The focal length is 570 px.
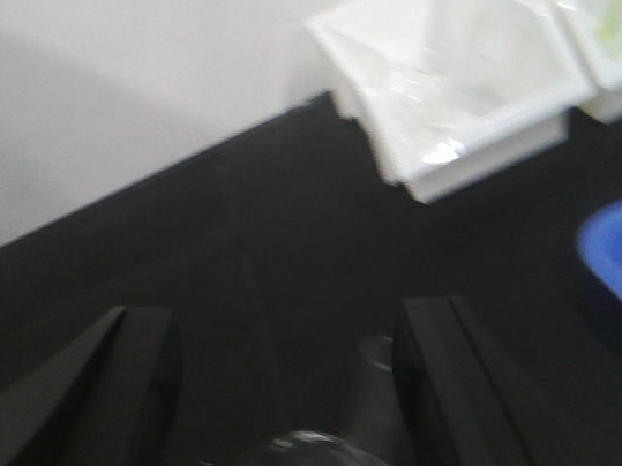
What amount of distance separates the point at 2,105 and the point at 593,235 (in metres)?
0.580

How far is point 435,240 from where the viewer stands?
1.496 feet

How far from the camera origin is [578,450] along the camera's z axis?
7.5cm

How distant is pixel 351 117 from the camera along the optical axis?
62.2 cm

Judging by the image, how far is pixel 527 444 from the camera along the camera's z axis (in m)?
0.077

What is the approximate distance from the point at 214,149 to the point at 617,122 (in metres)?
0.429

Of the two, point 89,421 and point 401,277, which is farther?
point 401,277

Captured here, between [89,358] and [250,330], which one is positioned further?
[250,330]

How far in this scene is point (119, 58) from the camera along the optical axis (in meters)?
0.603

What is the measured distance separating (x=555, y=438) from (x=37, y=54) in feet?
2.071

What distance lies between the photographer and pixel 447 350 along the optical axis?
98mm

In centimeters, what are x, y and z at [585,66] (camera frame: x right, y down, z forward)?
(20.6, -12.6, 43.2)

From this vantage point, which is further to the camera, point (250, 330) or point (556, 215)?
point (250, 330)

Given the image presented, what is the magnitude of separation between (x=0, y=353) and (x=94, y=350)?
21.59 inches

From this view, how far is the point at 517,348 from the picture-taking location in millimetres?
370

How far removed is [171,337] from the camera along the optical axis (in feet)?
0.350

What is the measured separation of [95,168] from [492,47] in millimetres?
462

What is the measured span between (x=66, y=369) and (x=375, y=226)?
1.364 ft

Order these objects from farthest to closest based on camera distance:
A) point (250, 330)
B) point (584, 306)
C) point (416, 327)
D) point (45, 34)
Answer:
point (45, 34) > point (250, 330) > point (584, 306) > point (416, 327)

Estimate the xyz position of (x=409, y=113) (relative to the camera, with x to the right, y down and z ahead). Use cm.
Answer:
(9.5, -11.6, 55.1)

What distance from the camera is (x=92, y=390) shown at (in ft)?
0.287

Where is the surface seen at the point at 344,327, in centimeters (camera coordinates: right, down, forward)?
(2.5, 7.0, 42.9)

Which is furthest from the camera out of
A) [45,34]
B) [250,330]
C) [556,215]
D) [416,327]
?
[45,34]
